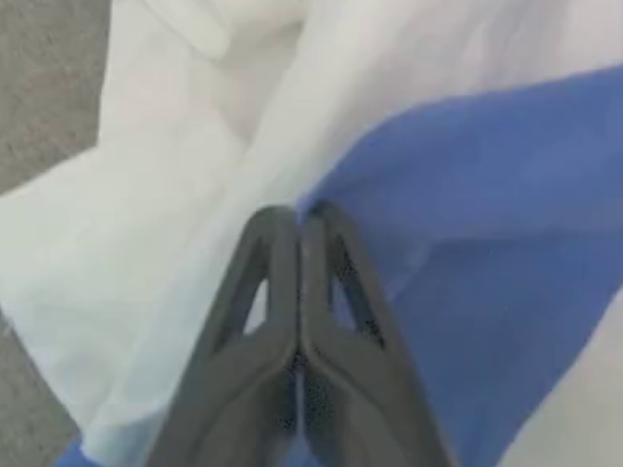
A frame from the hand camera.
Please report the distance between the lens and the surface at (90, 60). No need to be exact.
18 cm
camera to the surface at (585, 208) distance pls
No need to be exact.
13 cm
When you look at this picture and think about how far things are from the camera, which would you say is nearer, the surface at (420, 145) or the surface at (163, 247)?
the surface at (420, 145)
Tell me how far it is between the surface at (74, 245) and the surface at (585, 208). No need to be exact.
9 cm
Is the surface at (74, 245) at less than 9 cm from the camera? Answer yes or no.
no
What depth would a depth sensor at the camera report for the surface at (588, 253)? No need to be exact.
14 cm
